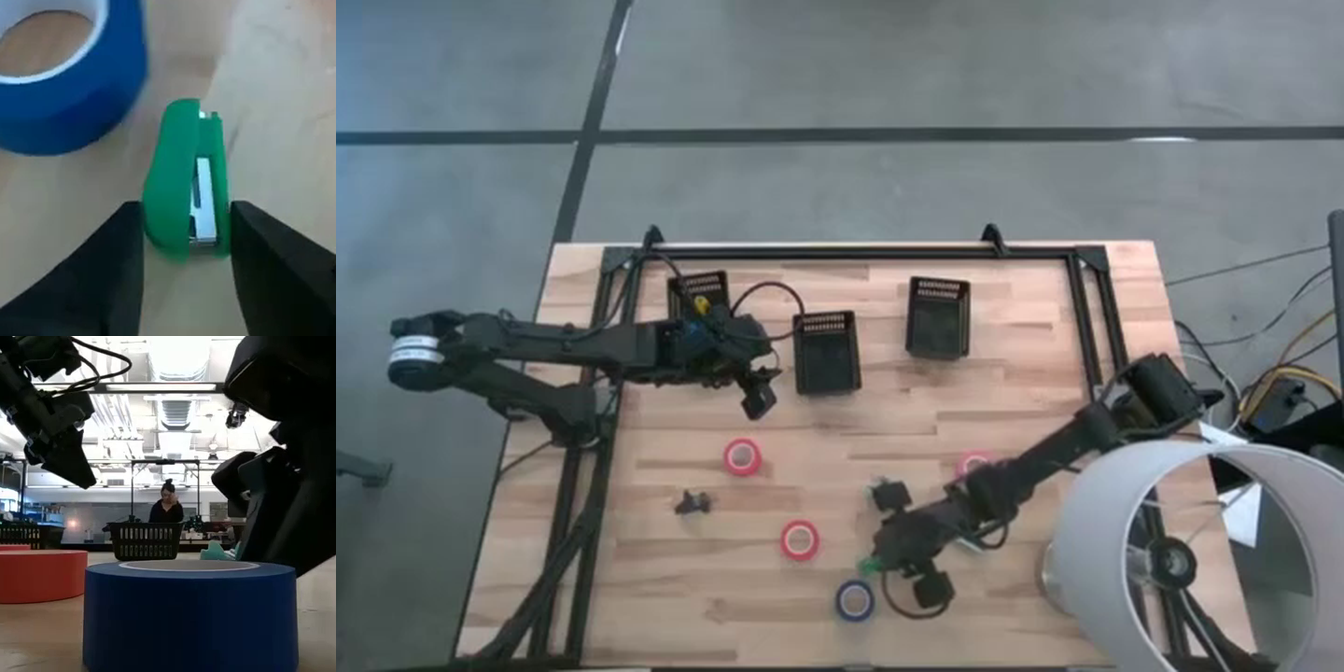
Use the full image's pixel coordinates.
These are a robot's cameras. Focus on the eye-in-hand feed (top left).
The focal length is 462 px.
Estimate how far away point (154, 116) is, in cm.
13.1
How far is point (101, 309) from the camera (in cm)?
6.1
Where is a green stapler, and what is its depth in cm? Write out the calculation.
Location: (185, 177)
Opposite edges: (176, 101), (190, 255)
Size in pixels = sqrt((190 - 176)^2 + (255 - 101)^2) = 155 px
Physical size ≈ 3.9 cm
Depth = focal length * physical size / size in pixels = 462 * 3.9 / 155 = 11.6 cm
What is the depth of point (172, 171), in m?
0.109
